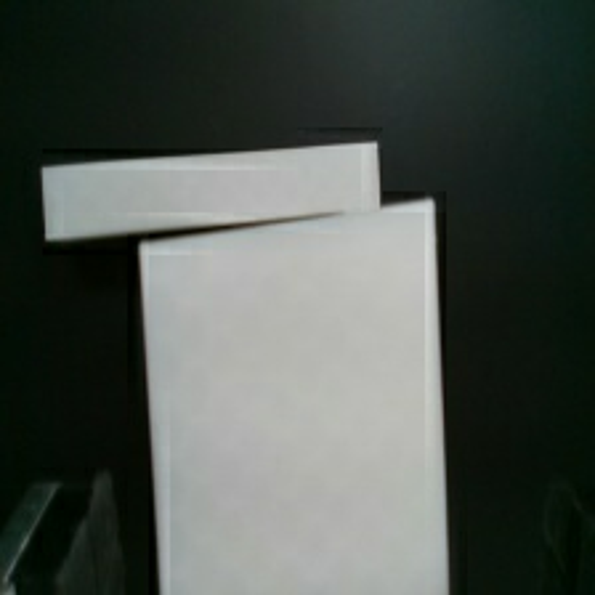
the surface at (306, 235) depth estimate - 8.4 centimeters
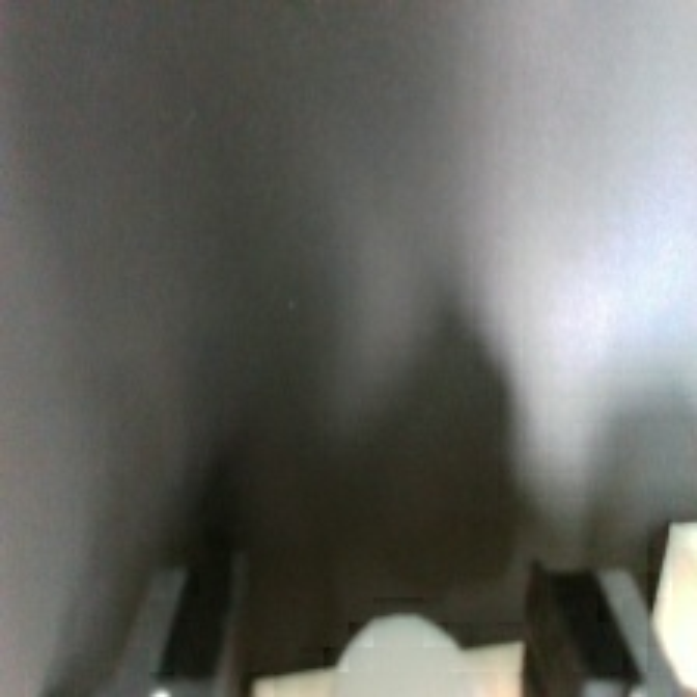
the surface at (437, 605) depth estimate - 9.6 centimeters
